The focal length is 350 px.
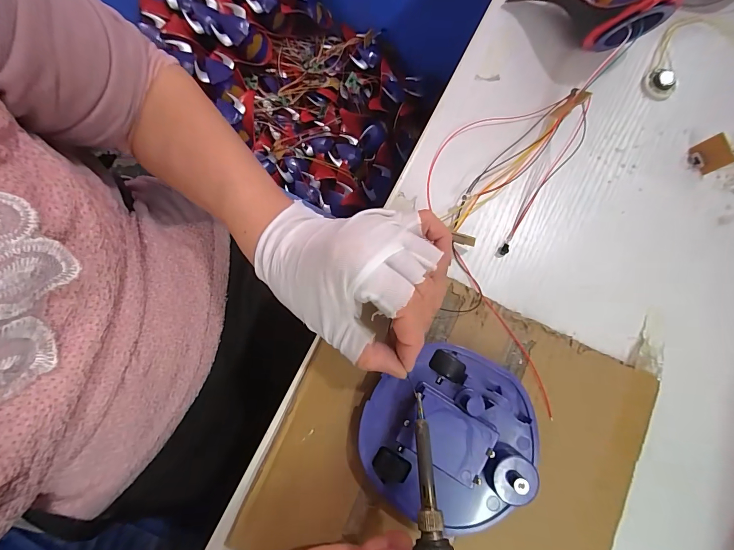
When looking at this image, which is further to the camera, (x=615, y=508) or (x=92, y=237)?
(x=615, y=508)

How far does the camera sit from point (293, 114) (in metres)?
0.59

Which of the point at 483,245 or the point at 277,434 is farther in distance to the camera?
the point at 483,245

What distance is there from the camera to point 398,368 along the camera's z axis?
7.97 inches

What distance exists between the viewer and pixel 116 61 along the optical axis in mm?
232

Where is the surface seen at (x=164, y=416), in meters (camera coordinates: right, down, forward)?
(-0.173, 0.121, 0.299)

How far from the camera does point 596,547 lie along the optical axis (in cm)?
22.9

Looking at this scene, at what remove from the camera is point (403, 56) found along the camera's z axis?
0.62m

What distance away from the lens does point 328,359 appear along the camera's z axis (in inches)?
9.52

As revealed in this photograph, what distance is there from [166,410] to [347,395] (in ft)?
0.56

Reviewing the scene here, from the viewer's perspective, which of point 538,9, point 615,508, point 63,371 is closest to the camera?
point 63,371

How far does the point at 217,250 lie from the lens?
329 millimetres

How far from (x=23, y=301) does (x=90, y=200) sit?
68 millimetres

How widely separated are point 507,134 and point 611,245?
0.390ft

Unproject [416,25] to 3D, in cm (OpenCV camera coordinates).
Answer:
(8.0, -41.0, 57.3)

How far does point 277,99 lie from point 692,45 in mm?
536

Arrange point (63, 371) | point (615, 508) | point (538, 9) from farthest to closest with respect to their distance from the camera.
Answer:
point (538, 9) > point (615, 508) > point (63, 371)

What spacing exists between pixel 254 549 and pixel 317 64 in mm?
660

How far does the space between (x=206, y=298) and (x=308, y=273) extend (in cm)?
16.1

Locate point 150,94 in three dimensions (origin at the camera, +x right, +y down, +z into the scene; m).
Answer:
(-0.156, -0.130, 0.253)

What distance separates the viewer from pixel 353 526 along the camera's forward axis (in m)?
0.23

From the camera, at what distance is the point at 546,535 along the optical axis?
0.24 meters

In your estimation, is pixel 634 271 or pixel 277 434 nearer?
pixel 277 434
